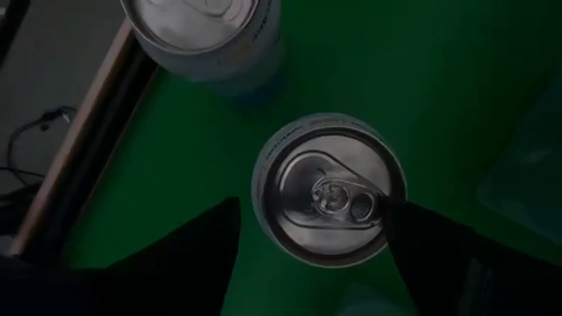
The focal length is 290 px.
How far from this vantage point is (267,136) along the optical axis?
0.228 metres

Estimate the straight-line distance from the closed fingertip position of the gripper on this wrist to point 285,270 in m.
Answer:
0.147

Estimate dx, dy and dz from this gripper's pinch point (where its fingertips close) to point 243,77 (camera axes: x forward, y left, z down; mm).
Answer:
(20, 28, -57)

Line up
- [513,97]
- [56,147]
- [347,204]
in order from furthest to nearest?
[56,147], [513,97], [347,204]

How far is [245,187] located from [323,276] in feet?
0.322

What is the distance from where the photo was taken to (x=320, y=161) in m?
0.102

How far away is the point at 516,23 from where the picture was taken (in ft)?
0.691

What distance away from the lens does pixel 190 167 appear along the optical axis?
23.5 cm

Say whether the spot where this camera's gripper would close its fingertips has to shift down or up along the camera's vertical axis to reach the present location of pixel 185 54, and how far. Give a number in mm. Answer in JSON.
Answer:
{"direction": "up", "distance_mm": 59}

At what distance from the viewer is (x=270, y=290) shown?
0.239m

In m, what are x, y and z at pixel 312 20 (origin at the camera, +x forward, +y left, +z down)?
(0.220, -0.022, -0.109)

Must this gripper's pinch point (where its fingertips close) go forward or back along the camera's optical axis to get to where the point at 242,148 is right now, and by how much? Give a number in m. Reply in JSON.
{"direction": "forward", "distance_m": 0.121}

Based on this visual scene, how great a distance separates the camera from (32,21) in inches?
43.07

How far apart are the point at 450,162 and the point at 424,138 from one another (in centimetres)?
2.8

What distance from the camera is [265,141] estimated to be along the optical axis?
22.9cm

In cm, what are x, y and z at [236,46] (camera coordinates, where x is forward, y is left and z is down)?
(10.9, 1.8, -4.4)

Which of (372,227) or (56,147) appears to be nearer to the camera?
(372,227)

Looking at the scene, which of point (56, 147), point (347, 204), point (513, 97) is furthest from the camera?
point (56, 147)

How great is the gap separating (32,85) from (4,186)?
42.8 centimetres

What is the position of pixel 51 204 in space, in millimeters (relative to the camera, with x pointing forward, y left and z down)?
(229, 189, 35)

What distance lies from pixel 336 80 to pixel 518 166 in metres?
0.156

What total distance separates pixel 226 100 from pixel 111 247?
16.1cm

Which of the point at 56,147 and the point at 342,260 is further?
the point at 56,147

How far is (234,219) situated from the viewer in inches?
3.72

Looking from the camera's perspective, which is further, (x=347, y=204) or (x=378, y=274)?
(x=378, y=274)

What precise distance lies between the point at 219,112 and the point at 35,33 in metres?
1.341

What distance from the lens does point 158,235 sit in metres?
0.241
